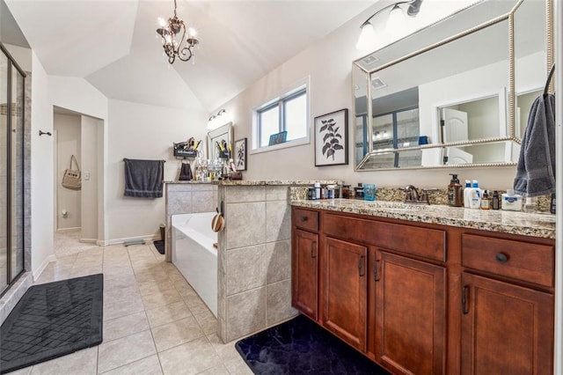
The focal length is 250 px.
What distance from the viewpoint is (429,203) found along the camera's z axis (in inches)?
64.5

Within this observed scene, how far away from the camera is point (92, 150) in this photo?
4.28m

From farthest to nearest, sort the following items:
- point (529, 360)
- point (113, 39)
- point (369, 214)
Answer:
point (113, 39)
point (369, 214)
point (529, 360)

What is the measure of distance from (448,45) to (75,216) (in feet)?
22.4

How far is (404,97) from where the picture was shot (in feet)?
6.06

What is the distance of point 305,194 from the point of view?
199cm

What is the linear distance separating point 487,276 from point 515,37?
133 cm

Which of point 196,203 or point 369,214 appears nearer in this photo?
point 369,214

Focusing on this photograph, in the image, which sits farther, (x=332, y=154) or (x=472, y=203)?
(x=332, y=154)

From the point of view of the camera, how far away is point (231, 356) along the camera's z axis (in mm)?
1517

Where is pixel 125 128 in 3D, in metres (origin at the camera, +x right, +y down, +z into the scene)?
(-2.76, -1.04, 4.38)

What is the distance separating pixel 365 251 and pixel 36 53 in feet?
13.2

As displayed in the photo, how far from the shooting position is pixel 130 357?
1.49 meters

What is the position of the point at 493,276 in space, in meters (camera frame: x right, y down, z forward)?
(0.79, 0.33, 0.92)

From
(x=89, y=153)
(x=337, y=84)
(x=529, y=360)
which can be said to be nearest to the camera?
(x=529, y=360)

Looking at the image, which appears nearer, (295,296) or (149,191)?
(295,296)

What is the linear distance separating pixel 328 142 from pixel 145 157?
366cm

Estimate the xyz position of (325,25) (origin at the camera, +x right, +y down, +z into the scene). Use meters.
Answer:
(0.41, -1.54, 2.36)

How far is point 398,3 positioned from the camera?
1.81m

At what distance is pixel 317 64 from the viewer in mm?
2557

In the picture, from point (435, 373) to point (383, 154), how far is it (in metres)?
1.41

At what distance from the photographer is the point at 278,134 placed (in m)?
3.22

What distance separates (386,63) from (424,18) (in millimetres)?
347
